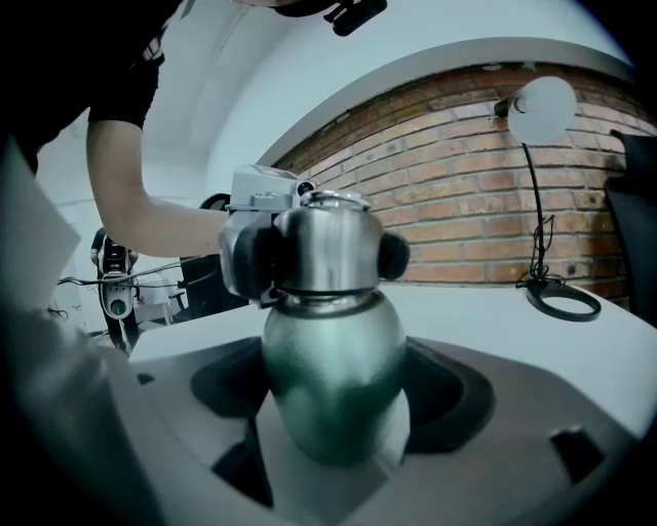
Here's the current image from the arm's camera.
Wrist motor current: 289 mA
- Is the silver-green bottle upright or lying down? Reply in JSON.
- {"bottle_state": "upright"}
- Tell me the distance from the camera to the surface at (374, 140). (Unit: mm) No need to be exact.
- Approx. 469 mm.
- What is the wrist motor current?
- The wrist motor current is 289 mA.
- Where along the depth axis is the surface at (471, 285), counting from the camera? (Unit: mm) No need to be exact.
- Approx. 335 mm.
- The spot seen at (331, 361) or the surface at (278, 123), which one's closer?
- The spot seen at (331, 361).
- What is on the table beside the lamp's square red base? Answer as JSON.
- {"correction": "The lamp's base is not square and red; it is a round black ring."}
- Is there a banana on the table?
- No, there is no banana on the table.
